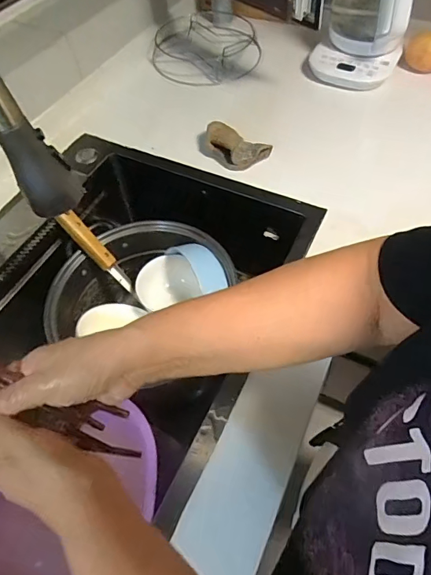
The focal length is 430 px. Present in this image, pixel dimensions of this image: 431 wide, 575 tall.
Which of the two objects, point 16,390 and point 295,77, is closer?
point 16,390

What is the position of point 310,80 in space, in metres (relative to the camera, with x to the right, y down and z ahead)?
(0.190, -0.414, 0.805)

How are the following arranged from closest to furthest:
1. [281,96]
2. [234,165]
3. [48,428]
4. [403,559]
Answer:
[403,559] → [48,428] → [234,165] → [281,96]

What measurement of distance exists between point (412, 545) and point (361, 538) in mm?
51

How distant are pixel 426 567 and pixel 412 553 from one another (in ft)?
0.04

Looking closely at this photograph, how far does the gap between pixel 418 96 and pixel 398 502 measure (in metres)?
0.81

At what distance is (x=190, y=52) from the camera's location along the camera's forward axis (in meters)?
0.83

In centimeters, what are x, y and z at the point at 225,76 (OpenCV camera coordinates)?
(2.0, -42.4, 81.4)

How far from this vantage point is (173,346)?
322mm

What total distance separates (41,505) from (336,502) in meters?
0.20

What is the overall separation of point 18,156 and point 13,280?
0.31 m

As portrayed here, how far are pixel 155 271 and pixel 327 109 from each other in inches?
18.15

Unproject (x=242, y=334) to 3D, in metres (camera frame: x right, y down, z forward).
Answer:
(0.021, 0.032, 0.323)

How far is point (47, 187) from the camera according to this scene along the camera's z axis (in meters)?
0.38

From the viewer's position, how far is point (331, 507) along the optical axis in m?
0.32

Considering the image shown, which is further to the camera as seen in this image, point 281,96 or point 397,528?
point 281,96

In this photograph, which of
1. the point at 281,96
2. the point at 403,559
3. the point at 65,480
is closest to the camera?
the point at 403,559

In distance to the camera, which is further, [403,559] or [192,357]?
[192,357]

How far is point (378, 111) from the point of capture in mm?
803

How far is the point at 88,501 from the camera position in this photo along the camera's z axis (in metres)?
0.30

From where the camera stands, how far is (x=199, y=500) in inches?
16.61

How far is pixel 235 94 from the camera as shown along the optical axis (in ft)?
2.60

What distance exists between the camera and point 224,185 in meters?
0.67
